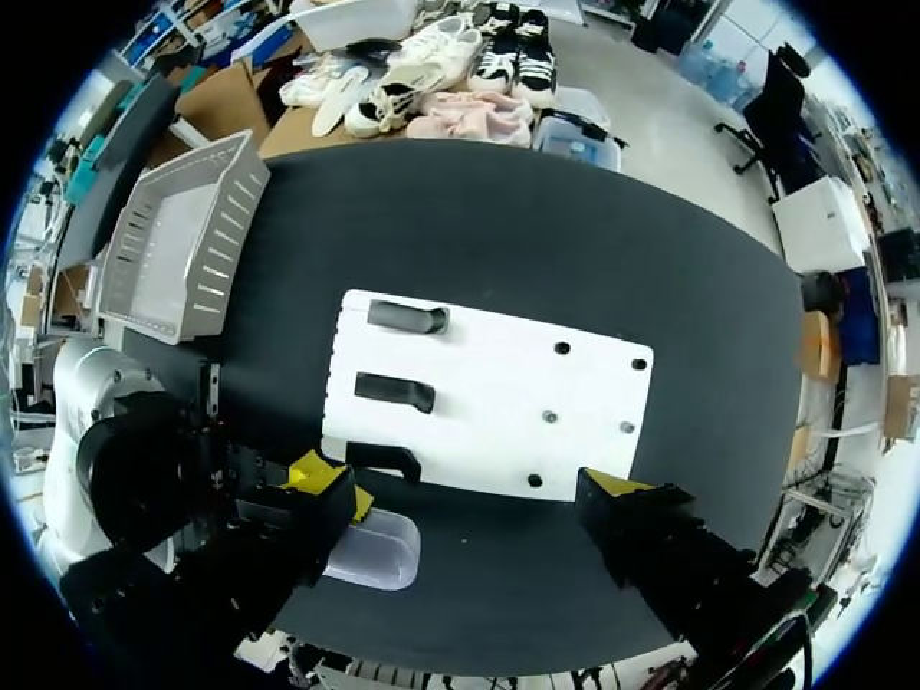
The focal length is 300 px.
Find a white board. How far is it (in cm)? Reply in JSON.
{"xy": [499, 377], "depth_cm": 25.8}
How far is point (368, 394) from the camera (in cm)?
23.4
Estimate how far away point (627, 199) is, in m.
0.27
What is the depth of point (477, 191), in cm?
26.9
